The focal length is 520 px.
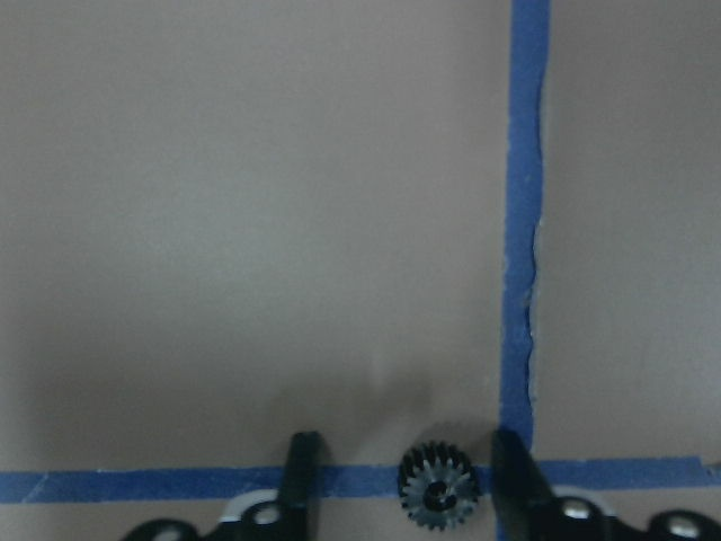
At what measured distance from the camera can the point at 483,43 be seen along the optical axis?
135mm

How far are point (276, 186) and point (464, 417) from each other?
8.4 centimetres

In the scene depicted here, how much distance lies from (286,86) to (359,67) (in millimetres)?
20

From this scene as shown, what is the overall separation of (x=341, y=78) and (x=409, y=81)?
0.058 ft

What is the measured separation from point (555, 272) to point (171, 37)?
0.392 feet

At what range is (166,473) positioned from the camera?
0.15 metres

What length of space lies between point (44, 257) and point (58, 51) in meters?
0.05

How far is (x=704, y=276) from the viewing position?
145mm

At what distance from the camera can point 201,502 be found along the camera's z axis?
15.3 centimetres

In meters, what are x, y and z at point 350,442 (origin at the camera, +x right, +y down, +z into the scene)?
(-0.004, 0.050, 0.151)

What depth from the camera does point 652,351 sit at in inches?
5.83

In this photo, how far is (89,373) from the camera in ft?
0.48

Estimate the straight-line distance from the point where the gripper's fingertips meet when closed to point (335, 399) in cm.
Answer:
3.2

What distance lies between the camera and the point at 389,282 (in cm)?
14.4

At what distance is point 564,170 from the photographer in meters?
0.14

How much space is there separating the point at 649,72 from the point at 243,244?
4.60 inches

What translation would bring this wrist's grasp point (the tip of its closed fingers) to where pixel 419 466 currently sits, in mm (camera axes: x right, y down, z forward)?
(4, -2, -11)

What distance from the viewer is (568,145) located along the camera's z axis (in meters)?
0.14

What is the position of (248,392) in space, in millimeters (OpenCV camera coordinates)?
(-33, 35, 149)

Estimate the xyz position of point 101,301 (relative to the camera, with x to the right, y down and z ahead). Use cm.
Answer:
(-7.3, 0.9, 14.4)

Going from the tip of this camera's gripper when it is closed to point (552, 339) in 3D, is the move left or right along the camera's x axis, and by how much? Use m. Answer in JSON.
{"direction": "right", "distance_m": 0.041}
